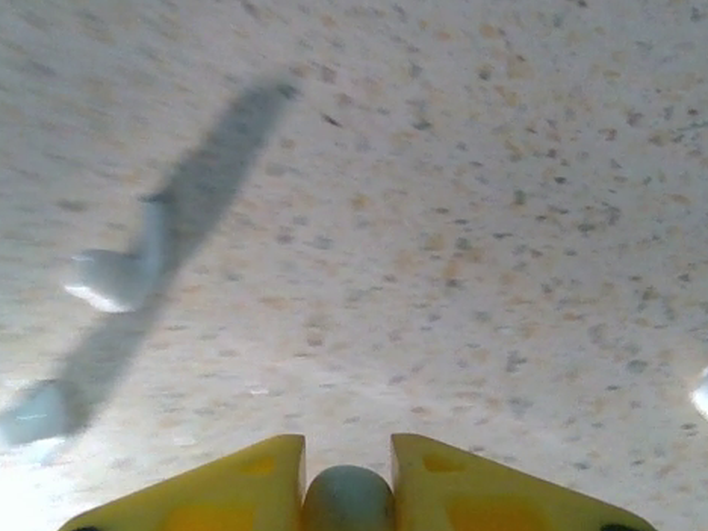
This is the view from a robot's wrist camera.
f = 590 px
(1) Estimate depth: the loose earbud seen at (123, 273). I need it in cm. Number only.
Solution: 14.5
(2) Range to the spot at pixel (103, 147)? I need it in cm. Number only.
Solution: 15.2
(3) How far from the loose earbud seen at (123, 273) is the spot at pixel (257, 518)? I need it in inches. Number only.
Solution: 3.7
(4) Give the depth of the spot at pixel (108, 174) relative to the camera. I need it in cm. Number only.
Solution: 15.4
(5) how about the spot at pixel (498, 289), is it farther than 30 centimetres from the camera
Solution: Nope
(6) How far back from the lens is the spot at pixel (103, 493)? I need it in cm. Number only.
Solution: 18.1
